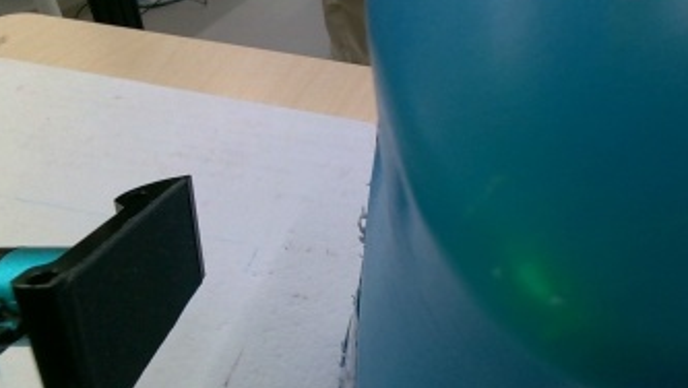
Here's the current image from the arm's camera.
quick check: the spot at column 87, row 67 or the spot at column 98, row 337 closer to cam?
spot at column 98, row 337
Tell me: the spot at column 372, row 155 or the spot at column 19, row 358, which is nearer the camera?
spot at column 19, row 358
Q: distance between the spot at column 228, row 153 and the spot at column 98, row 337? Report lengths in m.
0.209
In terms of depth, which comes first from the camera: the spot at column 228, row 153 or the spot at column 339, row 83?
spot at column 228, row 153
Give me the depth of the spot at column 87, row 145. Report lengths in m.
0.266
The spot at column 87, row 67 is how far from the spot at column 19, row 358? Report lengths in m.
0.264
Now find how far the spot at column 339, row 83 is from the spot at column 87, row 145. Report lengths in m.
0.185
